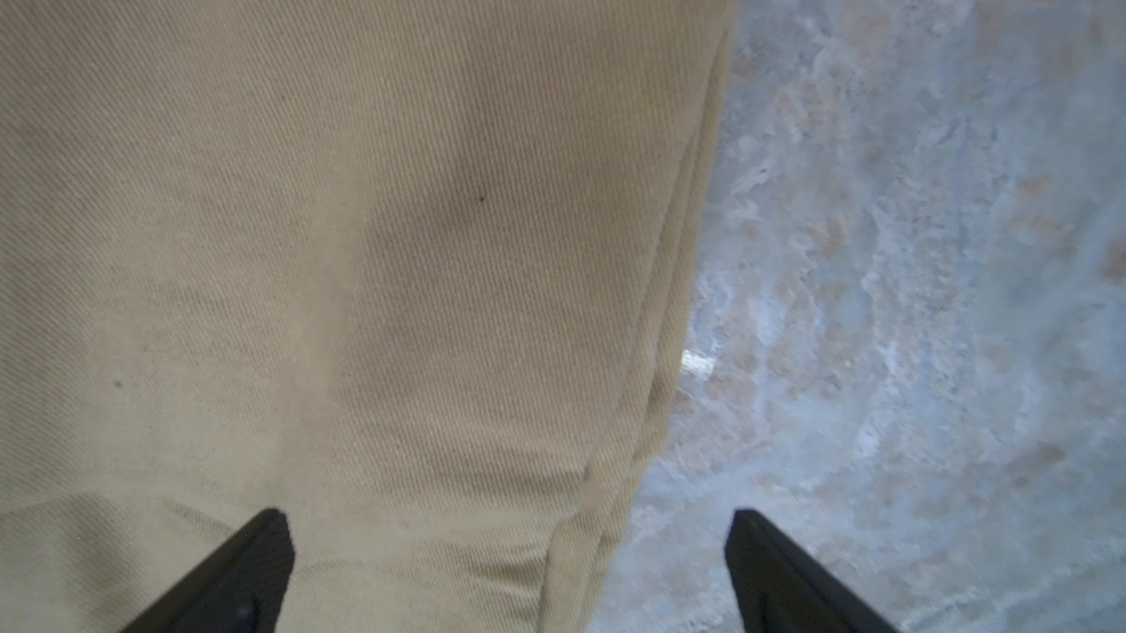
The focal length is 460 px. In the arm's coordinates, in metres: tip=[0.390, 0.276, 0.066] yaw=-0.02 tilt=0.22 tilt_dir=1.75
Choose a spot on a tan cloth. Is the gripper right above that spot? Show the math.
Tan cloth: at (307, 123)
Spot straight below the gripper: (531, 417)
Gap right in the image ~ -0.056 m
Gap up in the image ~ 0.078 m
Image right, in the arm's axes = (cos(yaw), sin(yaw)) = (cos(-0.02), sin(-0.02)) = (1.000, -0.020)
Image up, in the arm's axes = (-sin(yaw), cos(yaw)) = (0.020, 1.000)
Move = gap right * image right + gap up * image up = -0.056 * (1.000, -0.020) + 0.078 * (0.020, 1.000) = (-0.054, 0.079) m
Target = tip + move = (0.390, 0.276) + (-0.054, 0.079) = (0.336, 0.355) m
Length of the move = sqrt((-0.054)**2 + 0.079**2) = 0.096 m
Lined up (within 0.02 m)? 0.096 >= 0.02, so no
